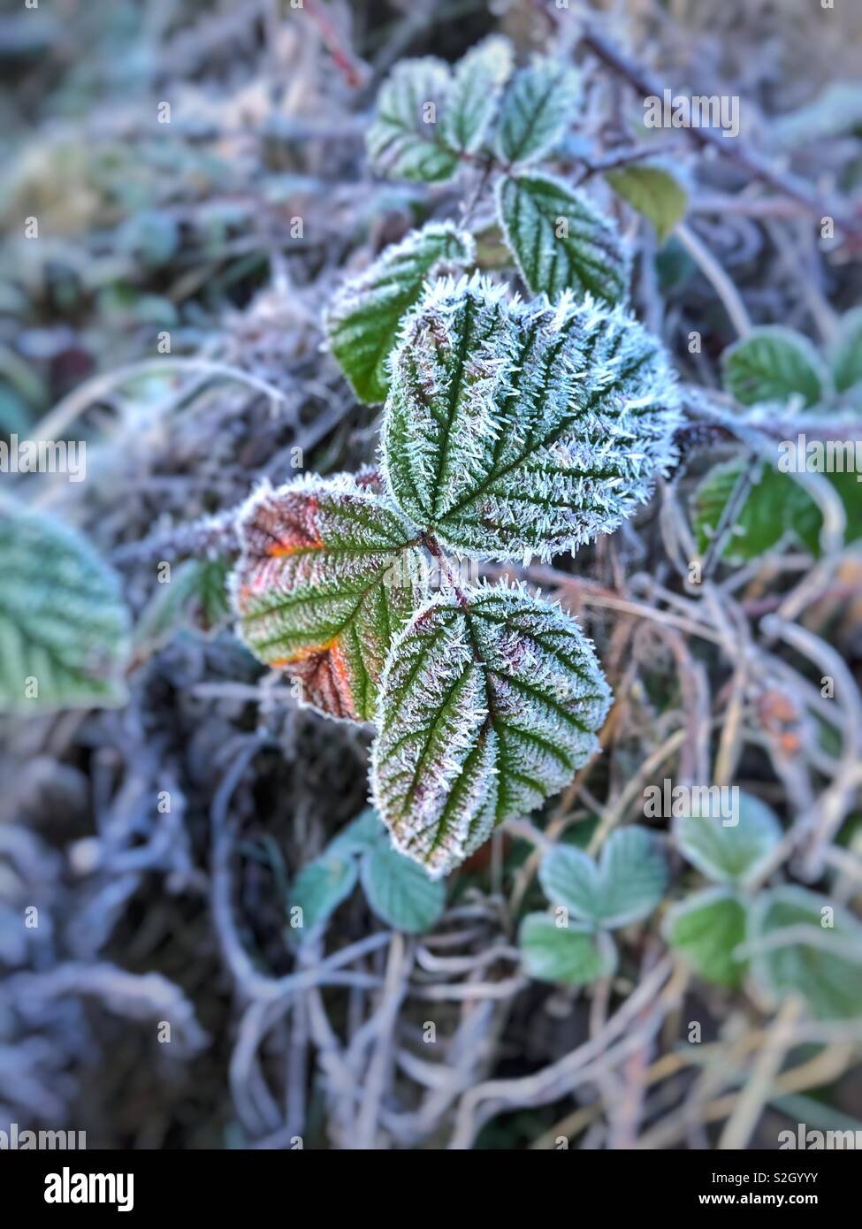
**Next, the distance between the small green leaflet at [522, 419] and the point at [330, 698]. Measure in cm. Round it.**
6 cm.

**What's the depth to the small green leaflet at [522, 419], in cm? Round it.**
22 cm.

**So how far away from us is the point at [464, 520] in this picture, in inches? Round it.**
9 in.

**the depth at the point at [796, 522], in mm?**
311 mm.

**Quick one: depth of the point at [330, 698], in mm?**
239 mm.

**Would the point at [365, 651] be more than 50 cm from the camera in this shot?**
No.

